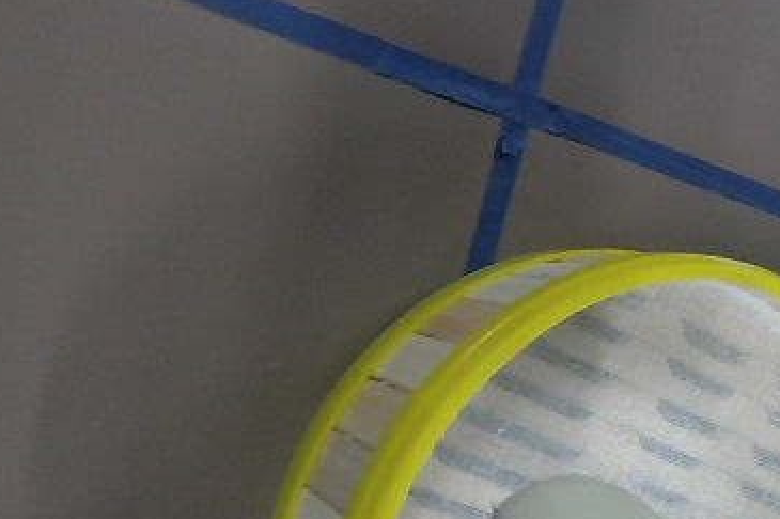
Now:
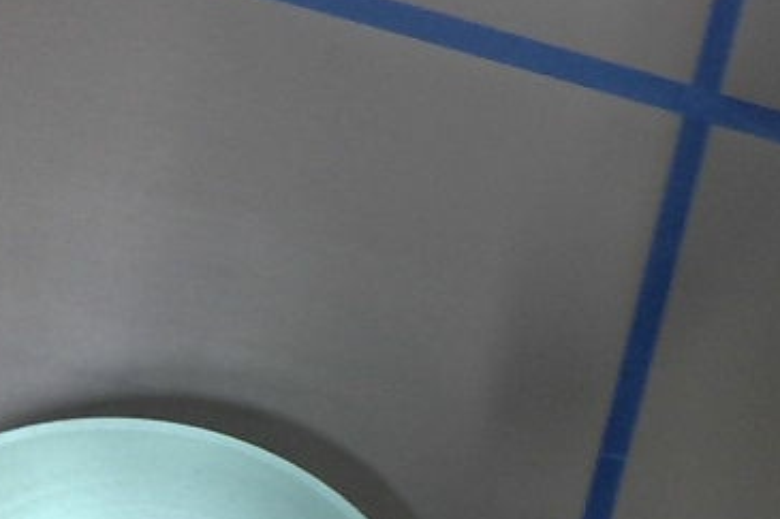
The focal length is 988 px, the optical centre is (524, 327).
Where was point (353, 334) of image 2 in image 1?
out of view
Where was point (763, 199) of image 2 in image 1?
out of view
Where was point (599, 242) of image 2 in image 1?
out of view
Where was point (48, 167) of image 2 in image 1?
out of view
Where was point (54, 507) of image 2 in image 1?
out of view
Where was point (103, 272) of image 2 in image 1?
out of view
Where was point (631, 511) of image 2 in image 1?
out of view
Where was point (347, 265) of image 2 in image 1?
out of view
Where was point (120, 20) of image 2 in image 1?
out of view
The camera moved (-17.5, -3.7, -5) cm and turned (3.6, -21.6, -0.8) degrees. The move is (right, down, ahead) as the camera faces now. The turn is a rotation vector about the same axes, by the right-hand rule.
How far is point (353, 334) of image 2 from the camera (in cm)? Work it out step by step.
Same point in image 1: out of view, so can't triangulate
Depth by eye ~ 31.0 cm
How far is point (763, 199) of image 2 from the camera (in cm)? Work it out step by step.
Same point in image 1: out of view, so can't triangulate
Depth by eye ~ 32.5 cm
